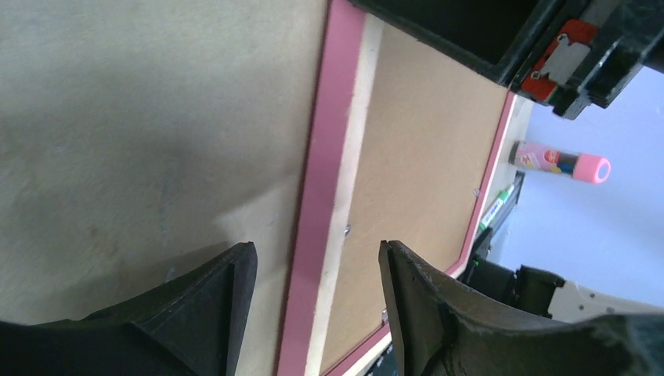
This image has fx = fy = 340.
Q: Distance, the point at (625, 34) to the point at (259, 250) in inches? Tell me briefly.
A: Best guess: 6 inches.
Q: Where along the depth axis is the point at (306, 215), counting from the camera in inches? Tell me briefly.
A: Around 7 inches.
Q: If I drew a straight line from the point at (310, 99) to the point at (306, 215), how long would it be in inches? Tell me briefly.
A: Roughly 2 inches.
Q: Please tell me the depth of the point at (629, 55) as seen from the camera. Answer in inches. Tell me briefly.
A: It's about 3 inches away.
Q: Which of the point at (310, 99) or the point at (263, 24) is the shorter distance from the camera? Tell me briefly.
A: The nearer one is the point at (263, 24).
Q: Check whether the distance from the camera to the point at (625, 34) exceeds 2 inches. Yes or no?
A: Yes
Q: Report the point-to-point distance between the point at (629, 55) and the point at (416, 308). Answer in inches. Tell me briefly.
A: approx 3 inches
